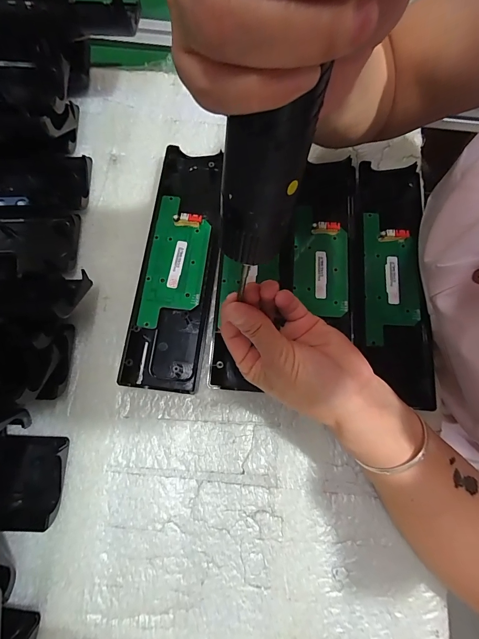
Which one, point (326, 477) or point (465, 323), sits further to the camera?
point (326, 477)

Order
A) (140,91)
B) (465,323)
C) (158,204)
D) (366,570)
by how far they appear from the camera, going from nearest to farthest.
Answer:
1. (465,323)
2. (366,570)
3. (158,204)
4. (140,91)

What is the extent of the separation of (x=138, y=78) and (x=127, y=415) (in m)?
0.384

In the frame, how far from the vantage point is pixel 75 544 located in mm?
269

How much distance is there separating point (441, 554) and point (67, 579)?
28.9cm

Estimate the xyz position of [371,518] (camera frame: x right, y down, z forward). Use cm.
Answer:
(11.2, 16.9, 27.5)

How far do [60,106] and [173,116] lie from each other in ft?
0.393

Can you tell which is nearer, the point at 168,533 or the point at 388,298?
the point at 168,533

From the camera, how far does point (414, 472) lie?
0.733 ft

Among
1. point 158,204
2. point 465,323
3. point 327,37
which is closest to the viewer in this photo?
point 327,37

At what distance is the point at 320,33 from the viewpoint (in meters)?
0.085

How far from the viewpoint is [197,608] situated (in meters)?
0.258

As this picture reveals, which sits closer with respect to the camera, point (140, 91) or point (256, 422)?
point (256, 422)

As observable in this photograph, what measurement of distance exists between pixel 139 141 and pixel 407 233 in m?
0.303

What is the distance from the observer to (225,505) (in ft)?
0.904

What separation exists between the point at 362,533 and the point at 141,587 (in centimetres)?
18.7

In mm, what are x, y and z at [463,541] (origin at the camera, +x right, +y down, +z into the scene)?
(157, 156, 228)

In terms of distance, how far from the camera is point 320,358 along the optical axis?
0.708 feet

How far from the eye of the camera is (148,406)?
294 millimetres

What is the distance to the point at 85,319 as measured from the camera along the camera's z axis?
314 millimetres

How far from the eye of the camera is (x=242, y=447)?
0.289 metres

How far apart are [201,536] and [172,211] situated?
30.0cm

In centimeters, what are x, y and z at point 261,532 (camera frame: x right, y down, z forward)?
(1.8, 17.9, 27.2)
